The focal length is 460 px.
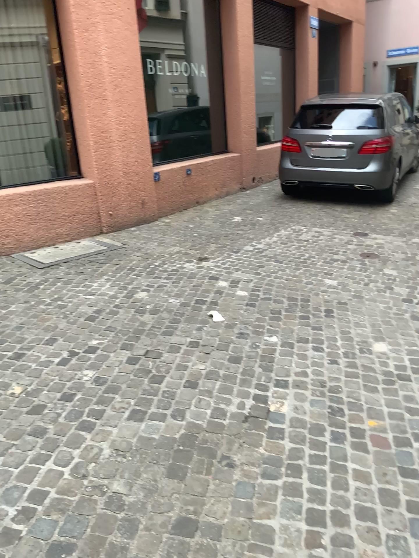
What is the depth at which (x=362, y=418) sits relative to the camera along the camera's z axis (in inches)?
94.6

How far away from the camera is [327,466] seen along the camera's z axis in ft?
6.83

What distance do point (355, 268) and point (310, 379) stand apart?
2.02 meters

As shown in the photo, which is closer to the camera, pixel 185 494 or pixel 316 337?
pixel 185 494

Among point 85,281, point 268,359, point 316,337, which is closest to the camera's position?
point 268,359

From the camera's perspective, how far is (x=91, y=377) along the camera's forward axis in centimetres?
269

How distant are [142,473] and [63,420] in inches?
21.4

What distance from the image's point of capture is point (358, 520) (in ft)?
5.96

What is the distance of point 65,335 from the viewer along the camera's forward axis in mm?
3137

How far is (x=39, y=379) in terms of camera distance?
264 cm

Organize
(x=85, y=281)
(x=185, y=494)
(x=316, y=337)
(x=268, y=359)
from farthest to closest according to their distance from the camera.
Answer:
1. (x=85, y=281)
2. (x=316, y=337)
3. (x=268, y=359)
4. (x=185, y=494)

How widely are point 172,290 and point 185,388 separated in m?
1.41

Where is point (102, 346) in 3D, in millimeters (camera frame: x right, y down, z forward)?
(-690, 480, 3021)

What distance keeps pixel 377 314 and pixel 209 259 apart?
1749 millimetres

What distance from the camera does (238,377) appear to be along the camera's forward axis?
2.73 meters

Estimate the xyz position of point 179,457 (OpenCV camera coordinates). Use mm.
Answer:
(-134, 841, 2109)

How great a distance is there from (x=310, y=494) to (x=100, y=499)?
0.86 metres

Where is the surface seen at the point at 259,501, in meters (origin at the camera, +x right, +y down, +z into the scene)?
(0.21, 0.93, 1.90)

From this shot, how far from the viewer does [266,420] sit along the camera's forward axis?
2.37 m

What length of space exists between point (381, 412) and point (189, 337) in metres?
1.29

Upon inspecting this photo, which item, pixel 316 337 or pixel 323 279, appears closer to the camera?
pixel 316 337

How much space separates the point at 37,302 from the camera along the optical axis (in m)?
3.62
